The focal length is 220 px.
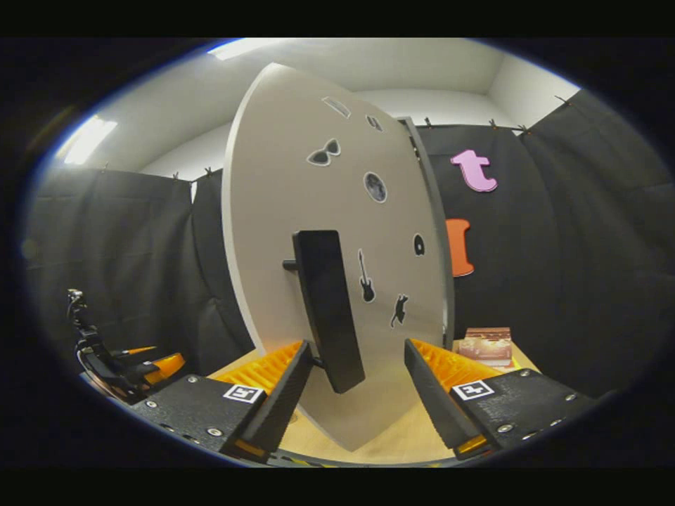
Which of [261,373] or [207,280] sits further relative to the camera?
[207,280]

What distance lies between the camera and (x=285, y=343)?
0.137 meters

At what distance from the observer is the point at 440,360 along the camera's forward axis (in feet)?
0.325

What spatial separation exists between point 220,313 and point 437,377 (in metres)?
1.258

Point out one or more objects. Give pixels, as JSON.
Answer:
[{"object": "door handle", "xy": [328, 309]}, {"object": "cabinet door", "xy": [296, 211]}]

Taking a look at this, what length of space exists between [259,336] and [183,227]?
3.866ft

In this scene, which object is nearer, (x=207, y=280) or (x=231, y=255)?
(x=231, y=255)

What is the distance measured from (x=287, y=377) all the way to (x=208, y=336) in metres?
1.298

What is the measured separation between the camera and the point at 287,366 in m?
0.104

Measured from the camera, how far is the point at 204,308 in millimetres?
996

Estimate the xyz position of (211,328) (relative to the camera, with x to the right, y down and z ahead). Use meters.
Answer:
(-0.770, 0.485, 1.015)

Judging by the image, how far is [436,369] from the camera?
0.089 meters

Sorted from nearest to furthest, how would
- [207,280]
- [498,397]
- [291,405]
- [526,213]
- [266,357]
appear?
1. [498,397]
2. [291,405]
3. [266,357]
4. [526,213]
5. [207,280]

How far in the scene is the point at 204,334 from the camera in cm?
100.2

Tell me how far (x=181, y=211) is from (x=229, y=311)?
72.2 cm

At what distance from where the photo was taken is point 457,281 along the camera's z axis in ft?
2.320

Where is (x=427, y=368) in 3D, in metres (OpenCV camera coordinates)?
(0.048, 0.071, 0.092)

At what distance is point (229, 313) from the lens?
3.490 feet
